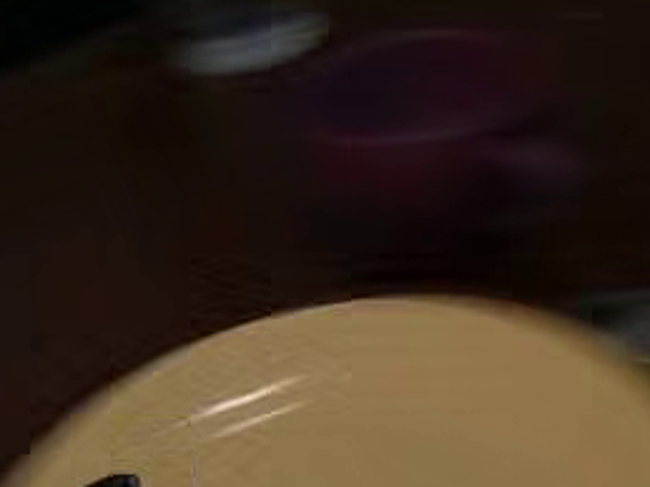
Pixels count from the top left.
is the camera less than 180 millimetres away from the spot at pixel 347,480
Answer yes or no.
No.
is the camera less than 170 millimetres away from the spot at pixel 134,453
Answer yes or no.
No.
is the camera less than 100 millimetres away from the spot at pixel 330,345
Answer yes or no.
No.
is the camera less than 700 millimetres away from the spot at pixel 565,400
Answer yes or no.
Yes.
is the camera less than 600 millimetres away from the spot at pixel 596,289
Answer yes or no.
Yes.
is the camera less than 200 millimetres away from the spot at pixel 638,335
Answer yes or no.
No.
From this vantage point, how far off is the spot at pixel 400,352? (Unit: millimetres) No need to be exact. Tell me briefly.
335 millimetres or so.
